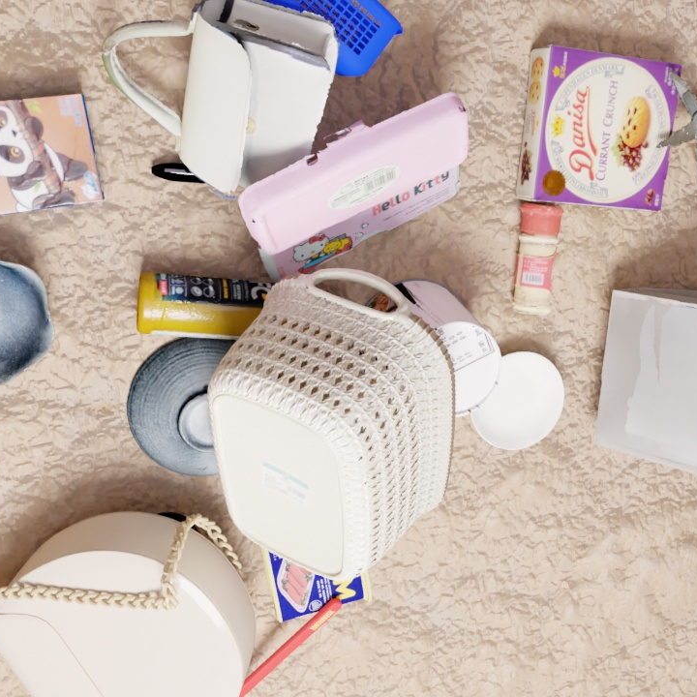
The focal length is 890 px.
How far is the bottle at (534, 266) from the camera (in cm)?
87.7
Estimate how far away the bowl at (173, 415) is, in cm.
79.7
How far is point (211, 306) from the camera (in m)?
0.764
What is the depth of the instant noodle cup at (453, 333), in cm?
82.0
